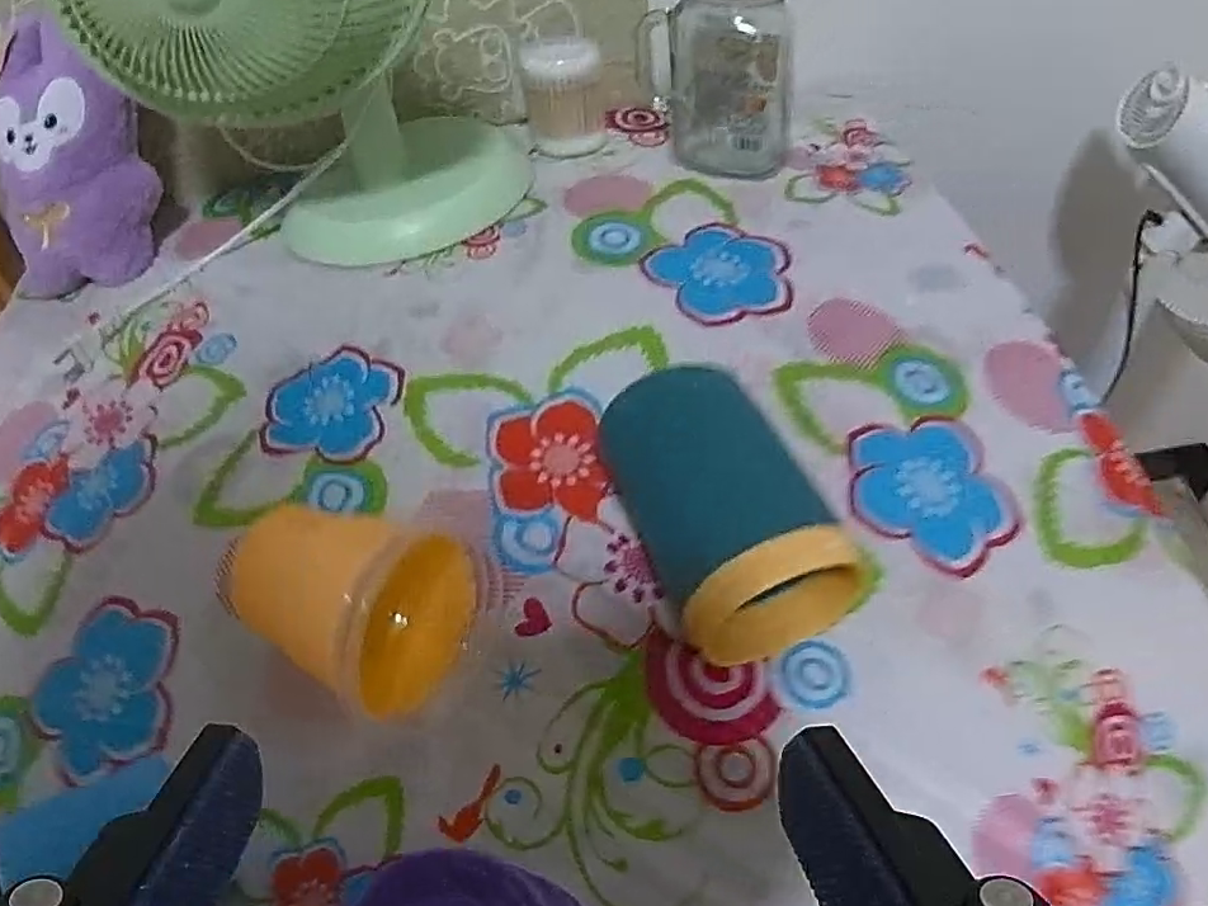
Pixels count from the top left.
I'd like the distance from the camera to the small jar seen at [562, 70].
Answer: Approx. 17.9 inches
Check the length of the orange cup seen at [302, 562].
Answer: Approx. 3.5 inches
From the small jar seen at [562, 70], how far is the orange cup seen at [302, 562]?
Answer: Approx. 15.3 inches
